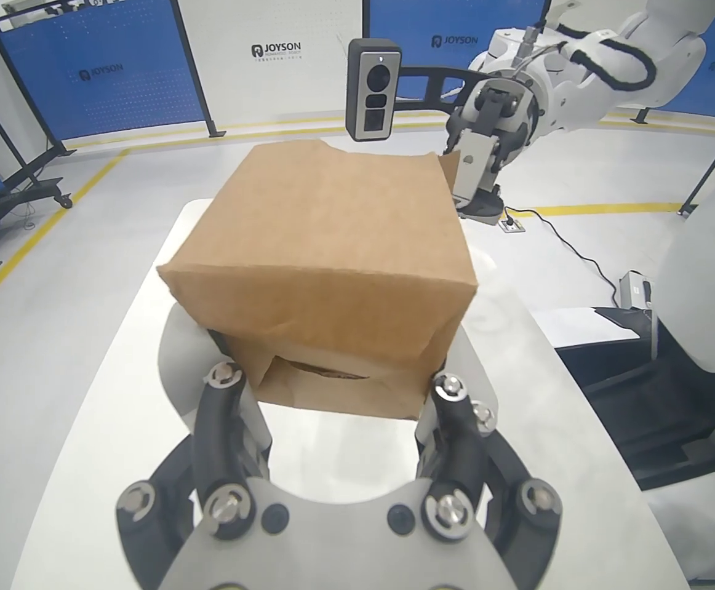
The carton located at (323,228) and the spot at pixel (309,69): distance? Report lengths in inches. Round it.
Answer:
126 in.
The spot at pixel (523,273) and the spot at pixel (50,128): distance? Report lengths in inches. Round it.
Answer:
165 in.
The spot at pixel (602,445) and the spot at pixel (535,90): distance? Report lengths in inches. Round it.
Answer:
14 in.
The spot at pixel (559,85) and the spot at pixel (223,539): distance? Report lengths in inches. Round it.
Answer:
16 in.
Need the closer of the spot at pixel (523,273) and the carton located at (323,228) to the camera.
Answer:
The carton located at (323,228).
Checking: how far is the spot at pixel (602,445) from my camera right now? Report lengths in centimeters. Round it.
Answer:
31 cm.
